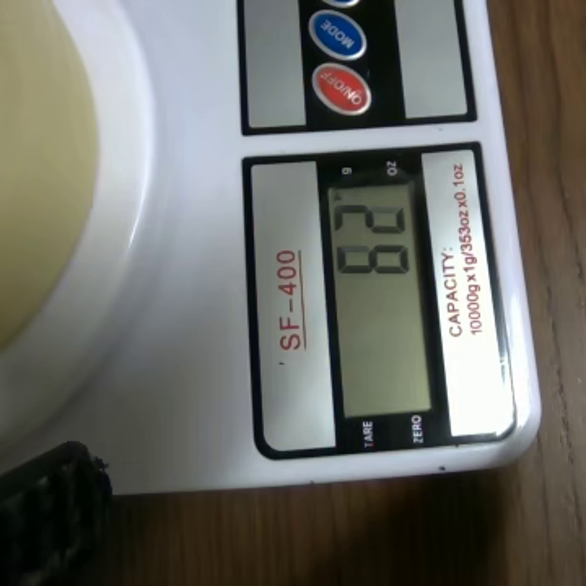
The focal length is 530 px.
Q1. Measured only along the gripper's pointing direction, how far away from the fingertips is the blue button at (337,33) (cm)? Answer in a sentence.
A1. Along the tool axis, the blue button at (337,33) sits beyond the tool tip by 7 centimeters.

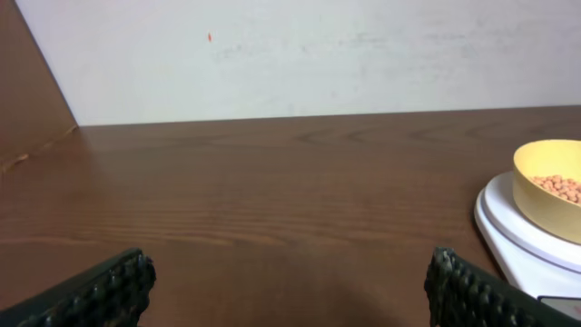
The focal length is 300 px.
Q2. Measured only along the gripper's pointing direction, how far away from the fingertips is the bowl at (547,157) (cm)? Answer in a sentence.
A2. Along the tool axis, the bowl at (547,157) sits beyond the tool tip by 20 centimeters.

